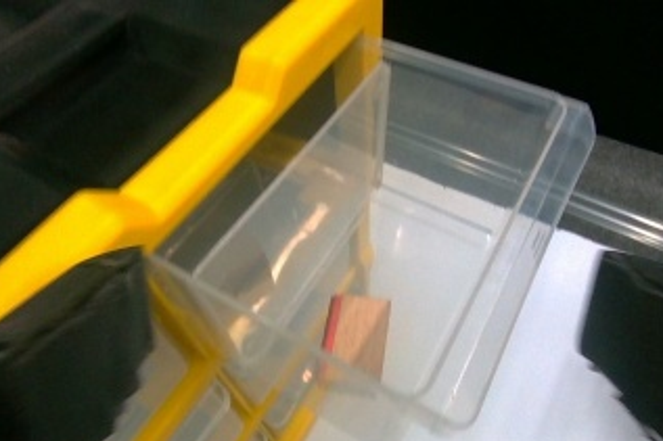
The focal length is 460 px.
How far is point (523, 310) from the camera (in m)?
0.420
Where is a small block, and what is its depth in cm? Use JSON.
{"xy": [356, 337], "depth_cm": 17.5}
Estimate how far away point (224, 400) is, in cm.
21.7
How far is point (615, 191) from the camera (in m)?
1.188
